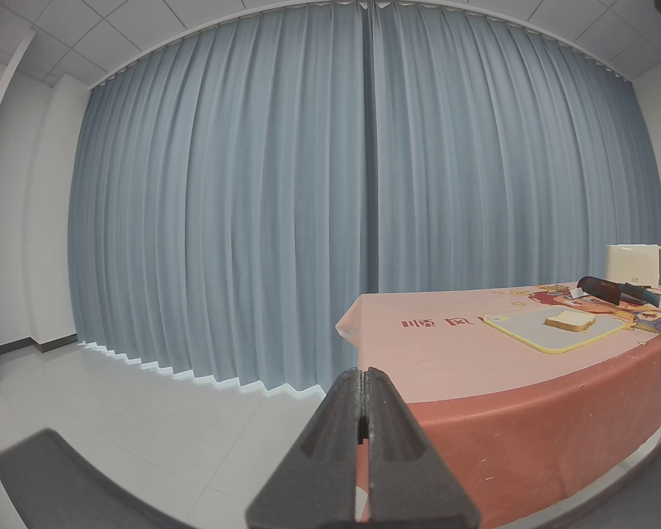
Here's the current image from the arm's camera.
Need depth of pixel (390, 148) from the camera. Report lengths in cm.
115.9

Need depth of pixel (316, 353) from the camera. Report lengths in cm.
138.2

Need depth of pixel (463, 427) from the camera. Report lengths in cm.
15.8

